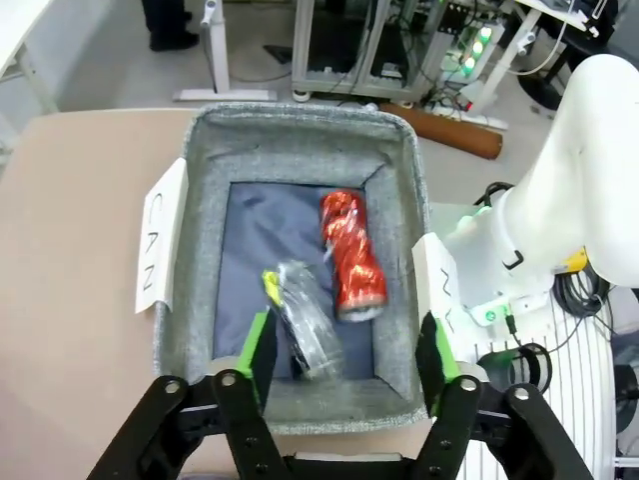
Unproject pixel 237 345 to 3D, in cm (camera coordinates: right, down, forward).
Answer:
(-7.4, 9.8, 34.9)

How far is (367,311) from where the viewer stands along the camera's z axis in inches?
13.50

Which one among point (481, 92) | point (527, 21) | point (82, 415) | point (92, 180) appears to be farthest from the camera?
point (481, 92)

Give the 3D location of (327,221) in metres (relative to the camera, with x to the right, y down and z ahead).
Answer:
(0.018, -0.028, 0.382)

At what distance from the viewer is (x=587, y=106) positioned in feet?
0.641

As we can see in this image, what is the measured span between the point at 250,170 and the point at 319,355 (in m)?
0.210

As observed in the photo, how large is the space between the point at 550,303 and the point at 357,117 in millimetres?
415

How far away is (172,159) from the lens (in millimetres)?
434

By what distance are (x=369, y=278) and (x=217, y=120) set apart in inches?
8.40

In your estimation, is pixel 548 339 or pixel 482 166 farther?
pixel 482 166

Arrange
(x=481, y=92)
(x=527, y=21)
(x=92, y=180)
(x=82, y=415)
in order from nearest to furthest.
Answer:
(x=82, y=415) → (x=92, y=180) → (x=527, y=21) → (x=481, y=92)

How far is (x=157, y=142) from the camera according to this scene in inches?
17.30

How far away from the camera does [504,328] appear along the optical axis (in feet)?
1.448

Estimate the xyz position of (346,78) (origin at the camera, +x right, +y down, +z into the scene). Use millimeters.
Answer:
(131, -623, 1234)

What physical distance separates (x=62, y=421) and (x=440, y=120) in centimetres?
141.8

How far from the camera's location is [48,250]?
0.350 meters

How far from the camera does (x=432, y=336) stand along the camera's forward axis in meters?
0.126

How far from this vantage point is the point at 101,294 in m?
0.346

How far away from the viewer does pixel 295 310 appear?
0.345 meters

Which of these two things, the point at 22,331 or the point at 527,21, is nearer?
the point at 22,331

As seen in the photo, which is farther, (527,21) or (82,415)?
(527,21)

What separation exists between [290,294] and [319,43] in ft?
3.703

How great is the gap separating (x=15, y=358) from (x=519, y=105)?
2050mm
